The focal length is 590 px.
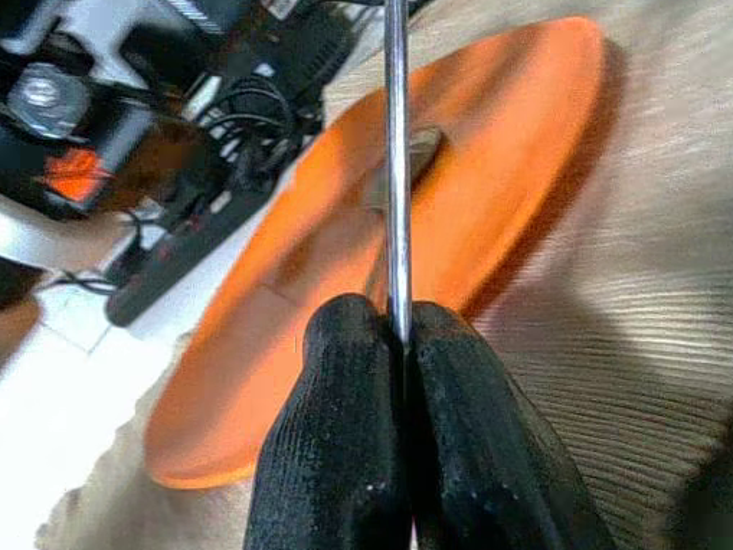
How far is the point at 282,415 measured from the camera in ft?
0.222

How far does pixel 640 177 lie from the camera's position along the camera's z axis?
134 mm

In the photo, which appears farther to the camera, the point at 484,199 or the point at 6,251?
the point at 484,199

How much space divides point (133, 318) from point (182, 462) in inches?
15.93

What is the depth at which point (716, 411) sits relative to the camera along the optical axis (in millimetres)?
89

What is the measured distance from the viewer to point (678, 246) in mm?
113

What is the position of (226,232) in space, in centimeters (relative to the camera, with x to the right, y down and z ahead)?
(-12.2, -3.7, 49.4)

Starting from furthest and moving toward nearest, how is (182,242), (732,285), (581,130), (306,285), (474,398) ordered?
1. (182,242)
2. (306,285)
3. (581,130)
4. (732,285)
5. (474,398)

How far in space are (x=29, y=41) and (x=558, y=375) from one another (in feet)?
0.404

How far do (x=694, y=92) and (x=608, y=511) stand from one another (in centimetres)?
10.3

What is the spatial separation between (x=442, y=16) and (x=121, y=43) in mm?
270

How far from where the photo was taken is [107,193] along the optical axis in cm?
12.7

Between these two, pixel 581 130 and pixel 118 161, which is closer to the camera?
pixel 118 161

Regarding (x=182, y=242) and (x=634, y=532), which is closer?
(x=634, y=532)

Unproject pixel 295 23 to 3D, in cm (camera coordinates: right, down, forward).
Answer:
(-6.9, -24.4, 54.8)

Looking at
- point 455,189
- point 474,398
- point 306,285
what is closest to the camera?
point 474,398

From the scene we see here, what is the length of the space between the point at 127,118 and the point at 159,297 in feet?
1.533

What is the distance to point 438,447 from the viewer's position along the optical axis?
2.53 inches

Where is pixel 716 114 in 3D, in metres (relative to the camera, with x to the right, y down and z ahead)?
(0.078, -0.036, 0.129)

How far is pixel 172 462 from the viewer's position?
0.222 m

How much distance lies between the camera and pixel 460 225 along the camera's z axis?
0.171 metres

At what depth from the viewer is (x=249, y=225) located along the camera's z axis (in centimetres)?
47.1

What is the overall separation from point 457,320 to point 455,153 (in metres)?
0.127
